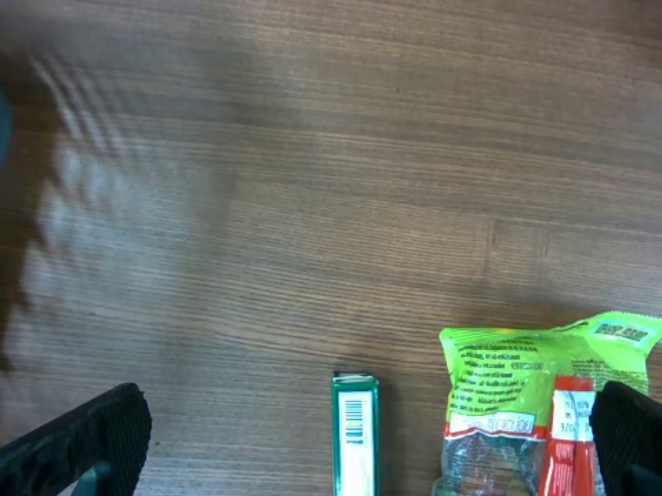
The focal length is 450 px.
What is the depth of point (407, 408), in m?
0.267
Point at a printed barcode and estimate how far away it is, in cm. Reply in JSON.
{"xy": [352, 419], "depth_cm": 23.0}
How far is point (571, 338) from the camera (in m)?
0.262
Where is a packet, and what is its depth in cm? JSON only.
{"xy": [505, 363], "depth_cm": 24.0}
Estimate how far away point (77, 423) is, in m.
0.074
